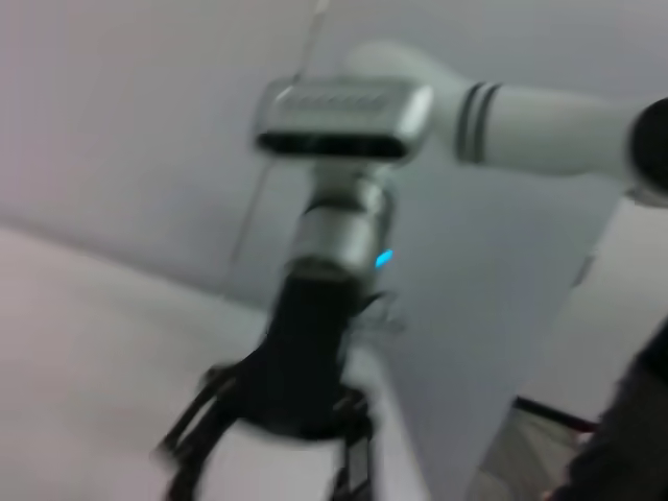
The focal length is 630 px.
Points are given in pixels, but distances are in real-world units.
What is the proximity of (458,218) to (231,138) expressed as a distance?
0.268 meters

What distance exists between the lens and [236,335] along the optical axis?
2.086 ft

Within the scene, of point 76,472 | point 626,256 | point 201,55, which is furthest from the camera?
point 626,256

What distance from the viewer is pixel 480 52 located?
66.7 cm

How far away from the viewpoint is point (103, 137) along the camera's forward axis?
0.662 m

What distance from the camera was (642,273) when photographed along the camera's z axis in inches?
80.94

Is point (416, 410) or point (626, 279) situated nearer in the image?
point (416, 410)

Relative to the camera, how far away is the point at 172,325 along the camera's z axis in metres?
0.605

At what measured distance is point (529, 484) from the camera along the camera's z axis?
1.951 m

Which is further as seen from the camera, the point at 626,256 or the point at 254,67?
the point at 626,256

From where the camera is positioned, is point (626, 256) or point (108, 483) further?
point (626, 256)

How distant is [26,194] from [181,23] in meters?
0.241

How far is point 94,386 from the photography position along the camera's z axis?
1.559 feet

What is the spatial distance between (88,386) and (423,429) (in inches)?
18.55

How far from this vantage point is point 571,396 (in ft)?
7.224

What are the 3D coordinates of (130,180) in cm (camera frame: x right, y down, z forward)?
(-20.8, -7.8, 68.0)

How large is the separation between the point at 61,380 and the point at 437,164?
43.4 cm

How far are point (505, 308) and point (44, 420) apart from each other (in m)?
0.530

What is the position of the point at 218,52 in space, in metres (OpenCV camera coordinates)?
(-0.109, -0.203, 0.645)

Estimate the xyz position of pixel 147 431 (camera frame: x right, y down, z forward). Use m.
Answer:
(-0.126, 0.126, 0.453)

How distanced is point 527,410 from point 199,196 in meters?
1.845

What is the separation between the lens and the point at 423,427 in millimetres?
813

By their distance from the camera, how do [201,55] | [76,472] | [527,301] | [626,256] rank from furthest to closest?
[626,256] > [527,301] > [201,55] > [76,472]
